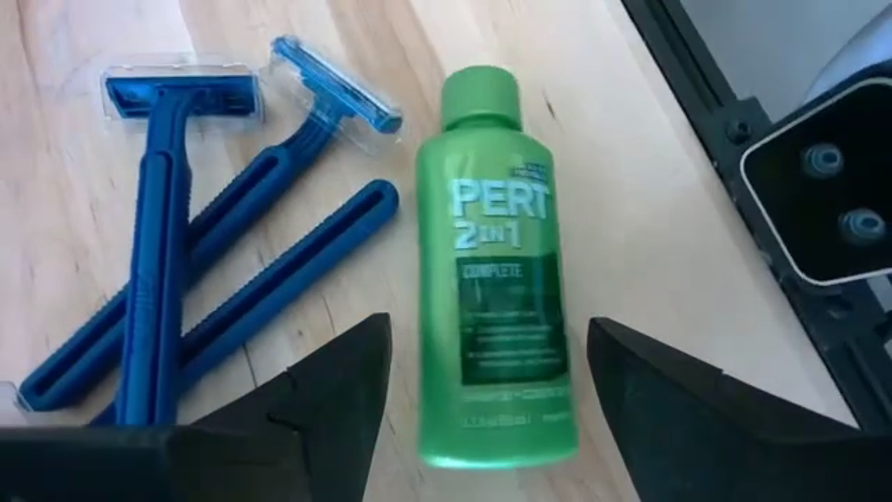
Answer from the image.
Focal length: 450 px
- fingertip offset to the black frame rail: 0.078 m right, then 0.045 m up, then 0.052 m forward
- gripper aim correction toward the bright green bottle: 0.001 m right, then 0.019 m up
